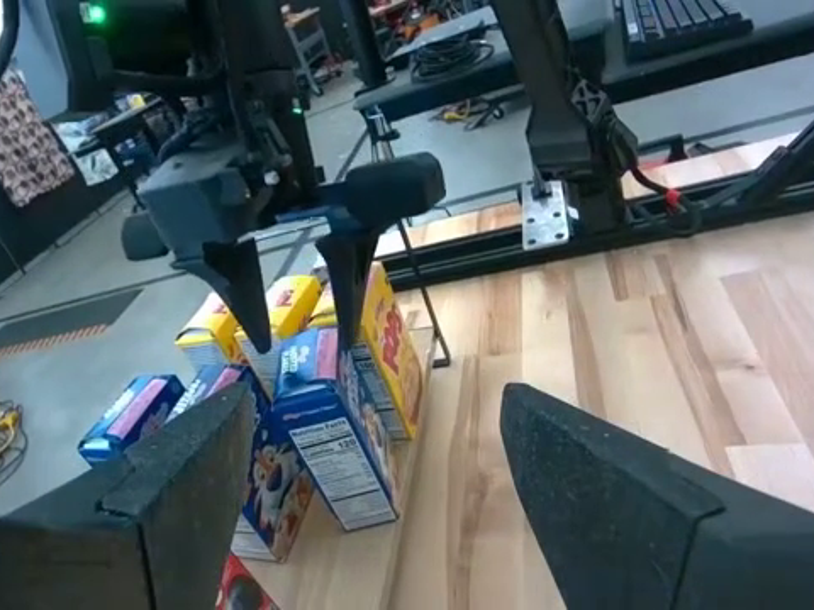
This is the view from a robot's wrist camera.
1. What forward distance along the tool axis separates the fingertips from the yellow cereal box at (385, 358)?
Looks like 26.0 centimetres.
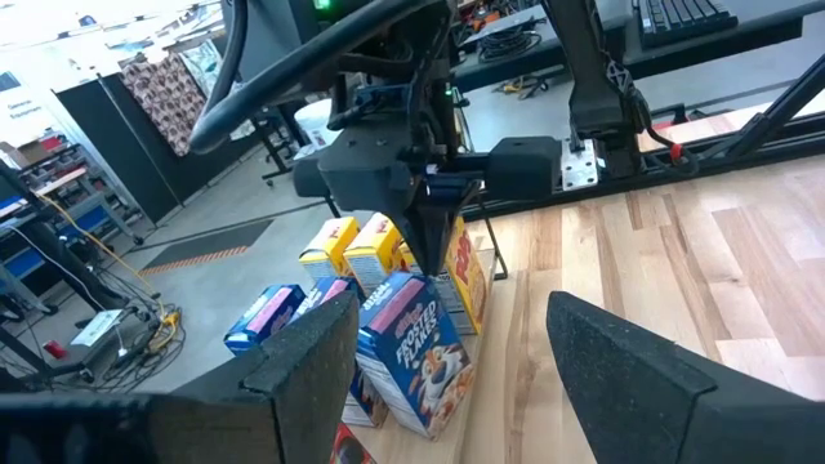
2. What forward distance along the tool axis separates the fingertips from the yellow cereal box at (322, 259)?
Looks like 29.6 centimetres.
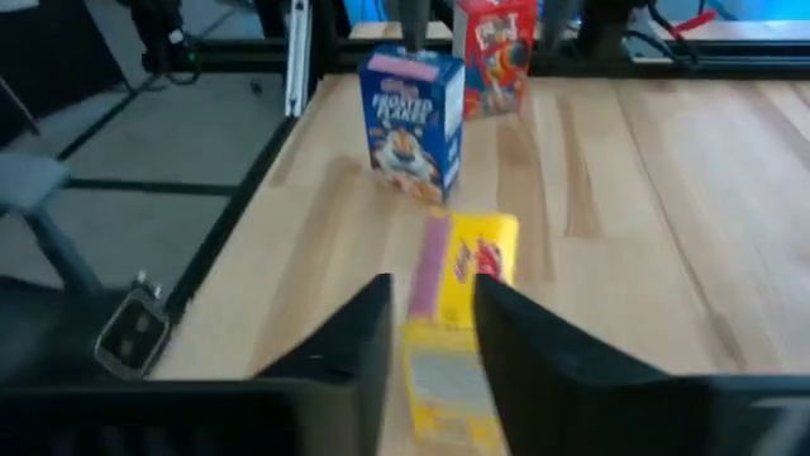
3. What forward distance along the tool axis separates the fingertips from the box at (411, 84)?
Looks like 22.0 centimetres.
